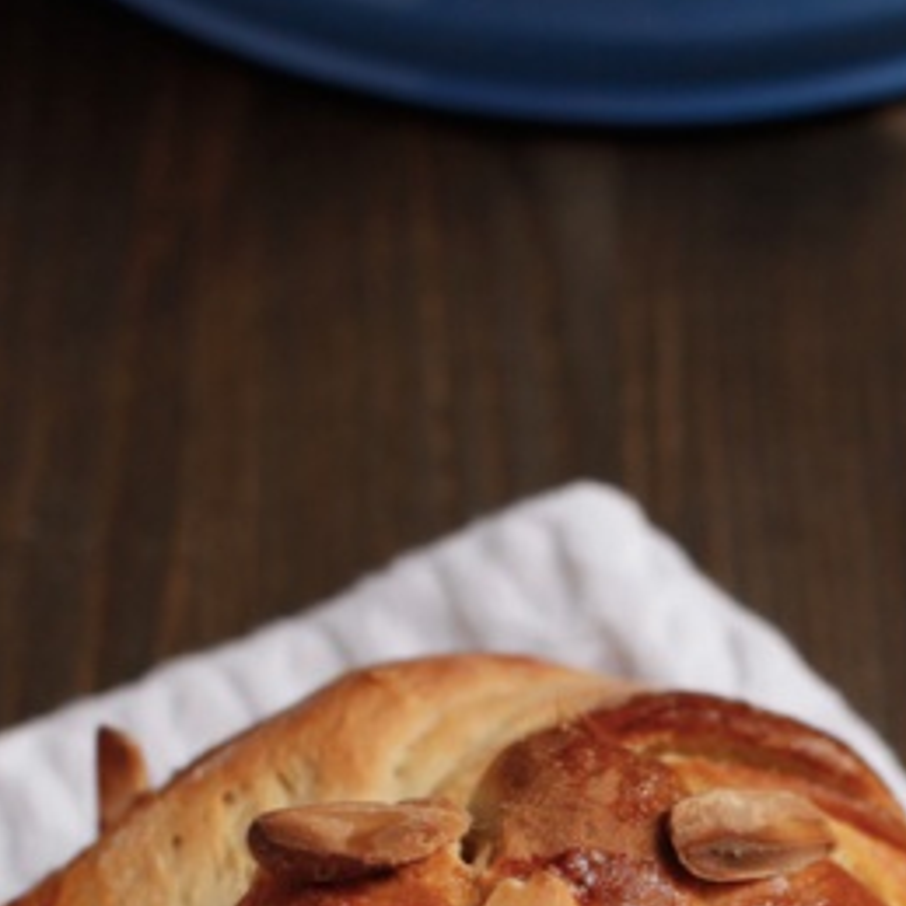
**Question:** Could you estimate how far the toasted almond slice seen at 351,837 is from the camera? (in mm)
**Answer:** 423mm

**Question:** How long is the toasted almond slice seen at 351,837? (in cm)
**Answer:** 1.8cm

